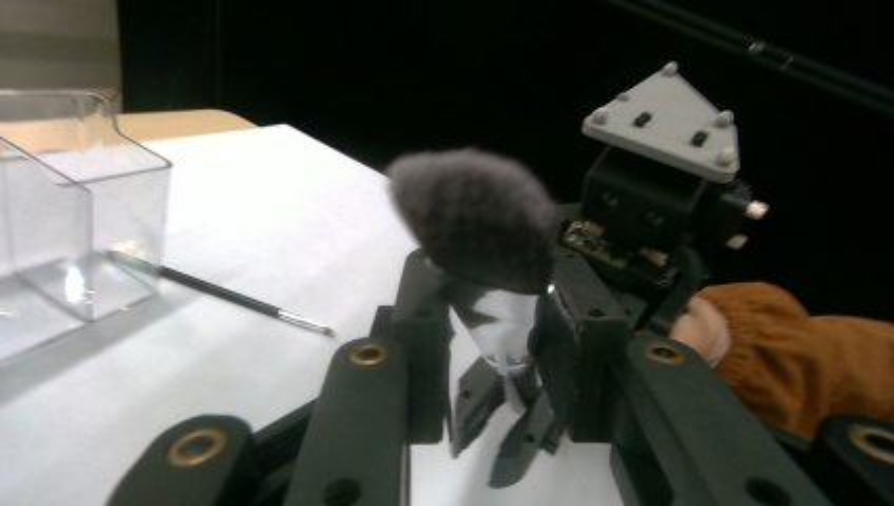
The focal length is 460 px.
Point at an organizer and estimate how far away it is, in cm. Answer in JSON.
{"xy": [85, 182], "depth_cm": 19.4}
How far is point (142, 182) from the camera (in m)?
0.220
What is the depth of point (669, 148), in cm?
16.8
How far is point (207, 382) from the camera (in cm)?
23.3
